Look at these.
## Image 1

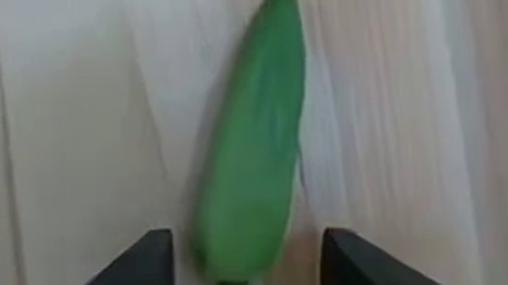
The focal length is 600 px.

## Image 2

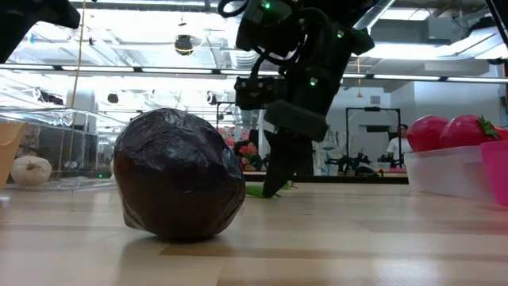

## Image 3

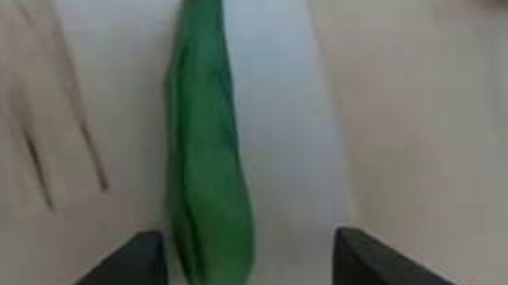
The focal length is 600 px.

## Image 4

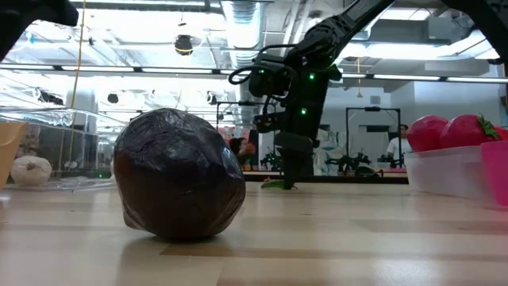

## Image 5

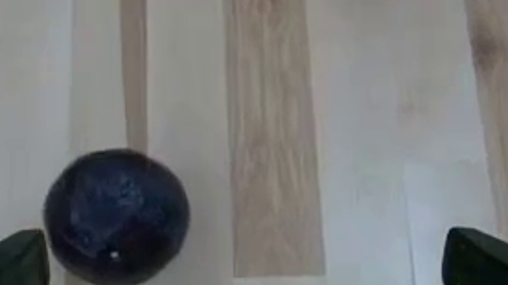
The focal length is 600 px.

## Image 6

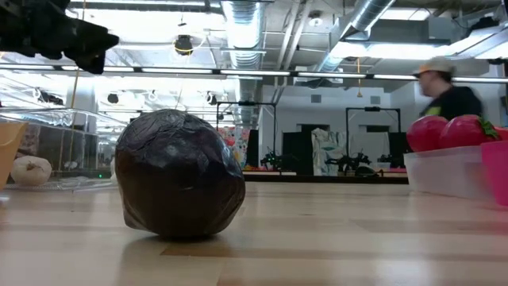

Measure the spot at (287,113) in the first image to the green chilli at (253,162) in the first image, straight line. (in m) 0.011m
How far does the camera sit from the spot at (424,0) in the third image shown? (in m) Estimated at 0.115m.
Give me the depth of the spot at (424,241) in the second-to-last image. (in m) The camera is 0.310m from the spot at (424,241) in the second-to-last image.
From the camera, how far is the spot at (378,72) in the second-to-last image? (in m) About 0.334m.
